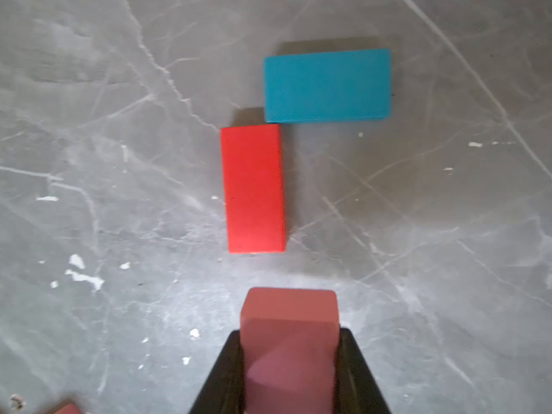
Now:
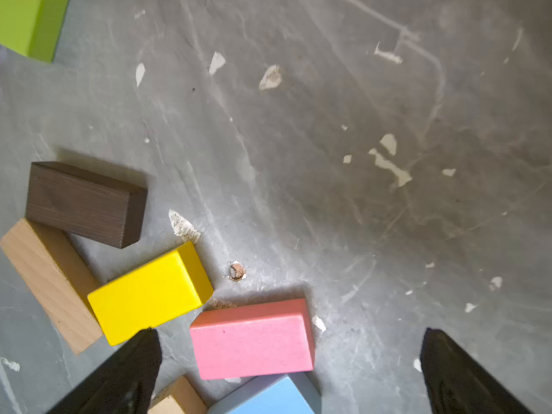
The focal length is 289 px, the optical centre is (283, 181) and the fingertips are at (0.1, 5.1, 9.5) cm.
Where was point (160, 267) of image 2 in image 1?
out of view
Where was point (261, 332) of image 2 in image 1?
out of view
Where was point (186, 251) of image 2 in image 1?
out of view
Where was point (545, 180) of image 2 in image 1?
[190, 246]
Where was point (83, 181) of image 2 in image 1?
out of view
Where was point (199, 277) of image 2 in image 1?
out of view
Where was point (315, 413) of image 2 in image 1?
out of view
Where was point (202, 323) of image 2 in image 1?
out of view
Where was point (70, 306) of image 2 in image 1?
out of view
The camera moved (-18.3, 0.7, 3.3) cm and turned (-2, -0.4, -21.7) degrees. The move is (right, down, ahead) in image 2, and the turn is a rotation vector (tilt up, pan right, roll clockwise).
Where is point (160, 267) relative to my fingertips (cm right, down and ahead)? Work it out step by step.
In image 1: out of view, so can't triangulate
Estimated depth ≈ 14.9 cm
Right of the camera ≈ -6.4 cm
Down from the camera ≈ 4.1 cm
Offset = (right, down, depth) - fingertips = (-6.4, 4.1, 14.9) - (0.1, 5.1, 9.5) = (-6.5, -1.0, 5.4) cm
Is that point where the fingertips would close? no
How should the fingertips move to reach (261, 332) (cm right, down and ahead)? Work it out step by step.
In image 1: out of view, so can't triangulate
Estimated depth ≈ 14.6 cm
Right of the camera ≈ -1.1 cm
Down from the camera ≈ 7.1 cm
Offset = (right, down, depth) - fingertips = (-1.1, 7.1, 14.6) - (0.1, 5.1, 9.5) = (-1.2, 2.0, 5.1) cm
Is that point where the fingertips would close? no
